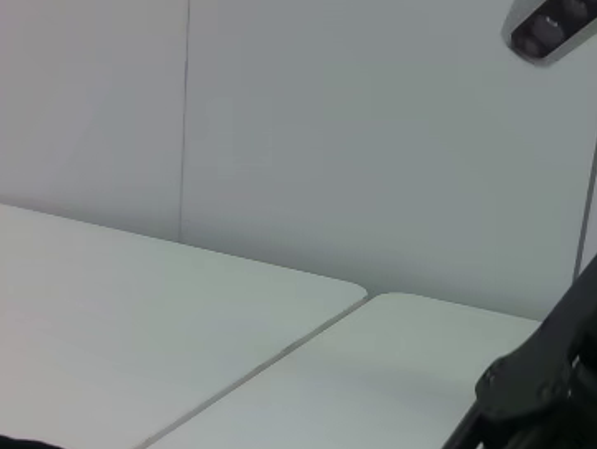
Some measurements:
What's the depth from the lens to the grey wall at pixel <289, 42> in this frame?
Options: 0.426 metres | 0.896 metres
0.896 metres
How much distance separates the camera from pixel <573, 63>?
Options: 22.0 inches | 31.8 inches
31.8 inches
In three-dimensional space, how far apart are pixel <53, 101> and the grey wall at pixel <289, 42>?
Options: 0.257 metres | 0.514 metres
0.257 metres
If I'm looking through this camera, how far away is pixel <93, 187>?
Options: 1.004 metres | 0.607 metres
1.004 metres
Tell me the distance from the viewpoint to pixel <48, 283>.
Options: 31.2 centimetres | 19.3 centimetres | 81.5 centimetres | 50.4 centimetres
81.5 centimetres
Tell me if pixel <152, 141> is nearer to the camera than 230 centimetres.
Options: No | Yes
Yes
